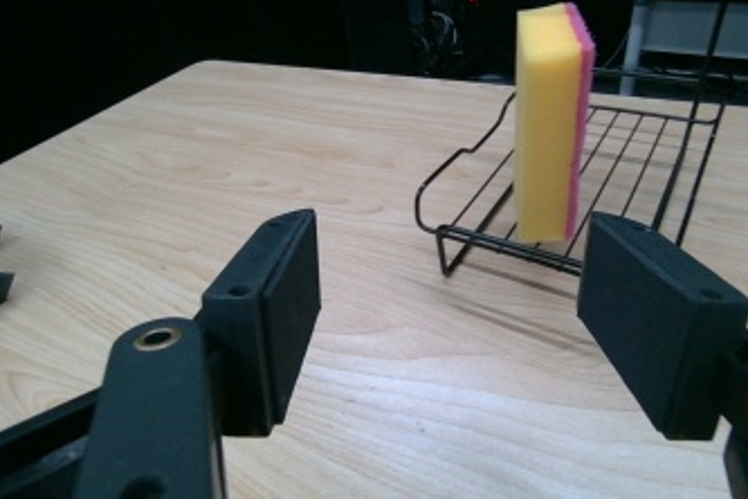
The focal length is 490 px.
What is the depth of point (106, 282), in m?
0.359
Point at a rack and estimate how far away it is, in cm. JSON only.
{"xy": [648, 147], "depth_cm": 39.7}
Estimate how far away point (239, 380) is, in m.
0.072
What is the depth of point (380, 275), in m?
0.324
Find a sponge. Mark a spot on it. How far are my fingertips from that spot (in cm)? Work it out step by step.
Where the fingertips would meet: pixel (448, 257), depth ≈ 11.2 cm
Sponge: pixel (555, 43), depth ≈ 21.7 cm
Ahead = object depth − fingertip depth = 21.7 − 11.2 = 10.5 cm
Right of the fingertips ≈ 5.6 cm
Down from the fingertips ≈ -8.9 cm
Total distance = √(ahead² + right² + down²) = √(10.5² + 5.6² + (-8.9)²) = 14.9 cm
